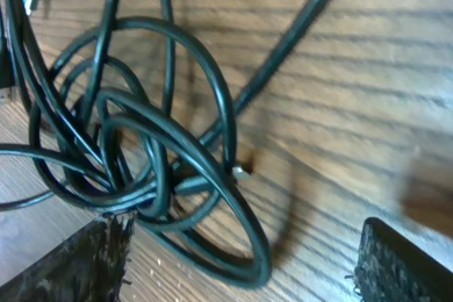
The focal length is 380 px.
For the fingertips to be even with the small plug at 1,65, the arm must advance 18.2 cm.
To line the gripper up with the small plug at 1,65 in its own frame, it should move 17.9 cm to the left and 2.1 cm down.
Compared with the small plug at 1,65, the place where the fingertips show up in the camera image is lower.
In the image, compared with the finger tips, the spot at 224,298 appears lower.
